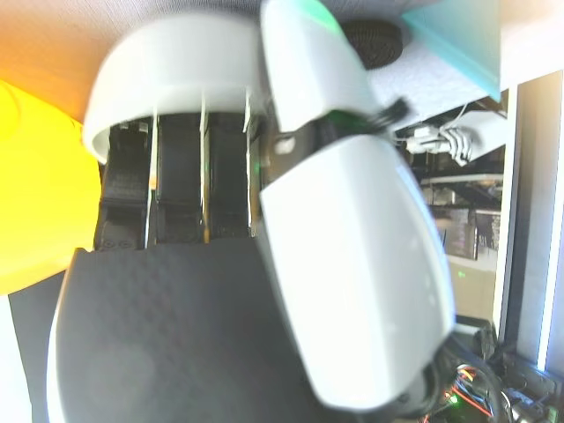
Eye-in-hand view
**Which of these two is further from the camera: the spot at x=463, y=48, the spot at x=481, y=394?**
the spot at x=481, y=394

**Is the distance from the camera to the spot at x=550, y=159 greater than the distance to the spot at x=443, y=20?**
yes

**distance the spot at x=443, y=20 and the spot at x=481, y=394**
about 41.4 cm

